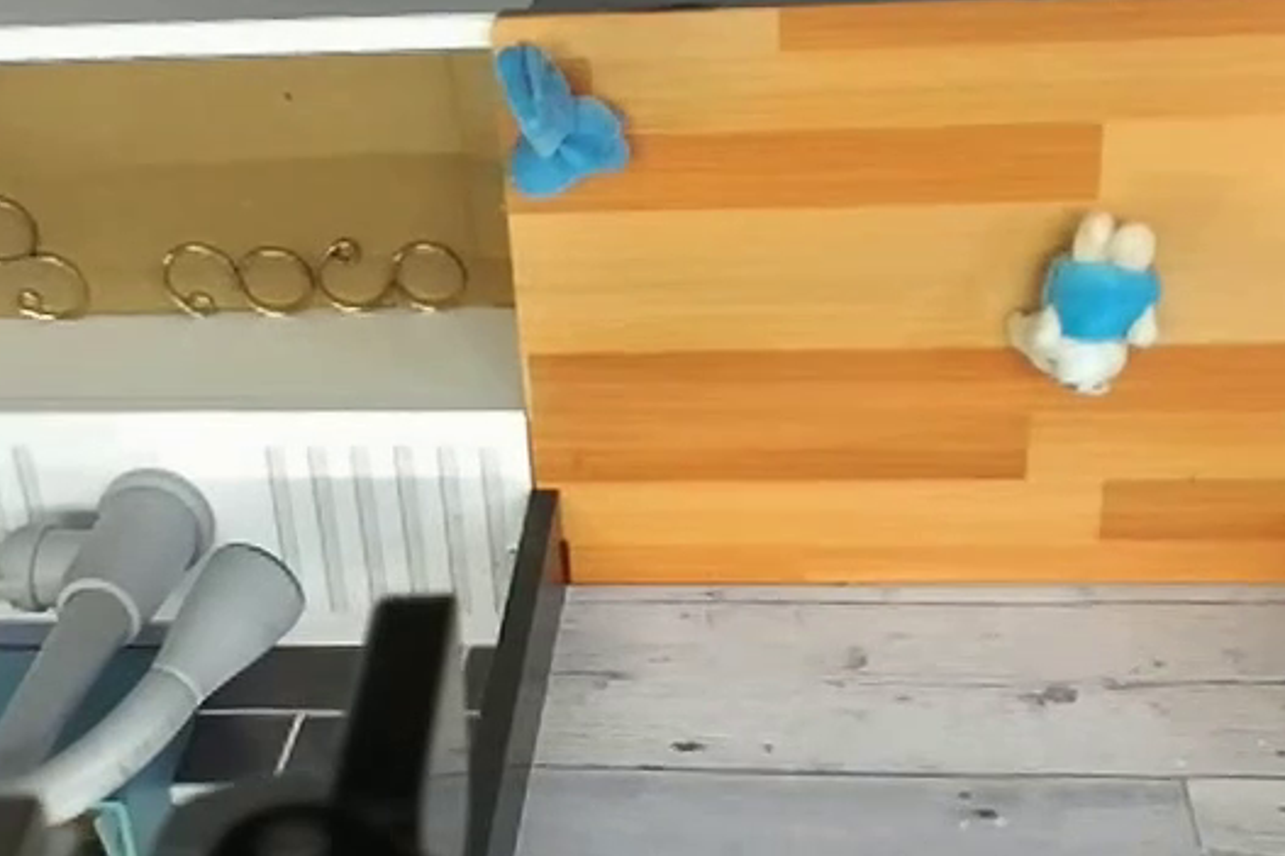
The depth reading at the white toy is 671 millimeters.
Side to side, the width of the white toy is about 52 millimeters.
